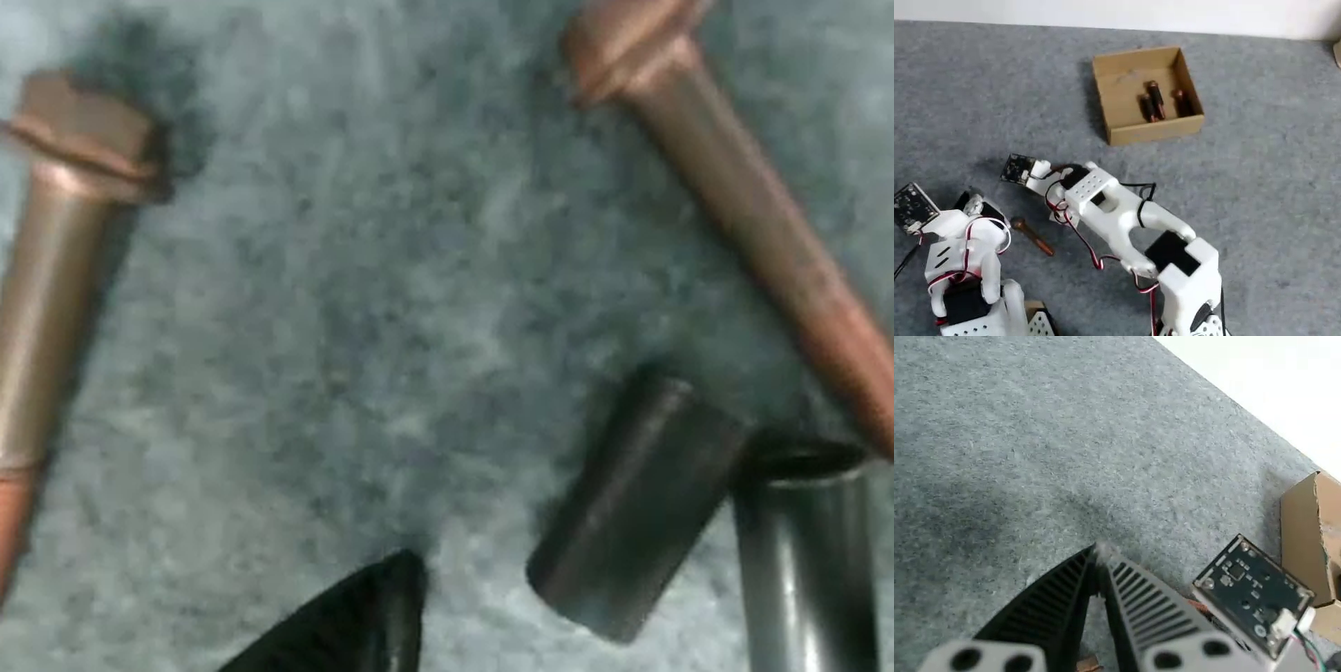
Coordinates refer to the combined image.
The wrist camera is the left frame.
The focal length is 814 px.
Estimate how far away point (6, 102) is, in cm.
10.7
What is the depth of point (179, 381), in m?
0.117
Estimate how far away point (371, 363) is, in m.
0.118
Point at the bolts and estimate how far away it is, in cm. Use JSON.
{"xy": [40, 328], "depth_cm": 10.4}
